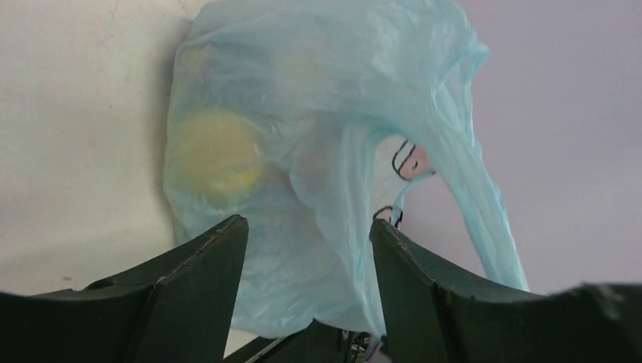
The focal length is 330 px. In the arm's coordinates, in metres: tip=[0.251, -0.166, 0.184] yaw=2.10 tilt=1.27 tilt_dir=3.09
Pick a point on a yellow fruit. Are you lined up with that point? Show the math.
Yellow fruit: pixel (216, 155)
Going straight down, the gripper lands at: (103, 212)
Error right in the image ≈ 0.053 m
Error up in the image ≈ 0.044 m
Image right, in the arm's axes = (cos(yaw), sin(yaw)) = (cos(2.10), sin(2.10)) = (-0.505, 0.863)
Image up, in the arm's axes = (-sin(yaw), cos(yaw)) = (-0.863, -0.505)
Move = error right * image right + error up * image up = 0.053 * (-0.505, 0.863) + 0.044 * (-0.863, -0.505) = (-0.065, 0.024) m
Goal = tip + move = (0.251, -0.166) + (-0.065, 0.024) = (0.186, -0.142) m
Length of the move = sqrt((-0.065)^2 + 0.024^2) = 0.069 m
Lined up (within 0.02 m)? 0.069 >= 0.02, so no
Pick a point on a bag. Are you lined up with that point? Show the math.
Bag: pixel (303, 91)
Going straight down, the gripper lands at: (103, 212)
Error right in the image ≈ 0.062 m
Error up in the image ≈ 0.086 m
Image right, in the arm's axes = (cos(yaw), sin(yaw)) = (cos(2.10), sin(2.10)) = (-0.505, 0.863)
Image up, in the arm's axes = (-sin(yaw), cos(yaw)) = (-0.863, -0.505)
Move = error right * image right + error up * image up = 0.062 * (-0.505, 0.863) + 0.086 * (-0.863, -0.505) = (-0.106, 0.010) m
Goal = tip + move = (0.251, -0.166) + (-0.106, 0.010) = (0.145, -0.156) m
Length of the move = sqrt((-0.106)^2 + 0.010^2) = 0.106 m
Lined up (within 0.02 m)? 0.106 >= 0.02, so no
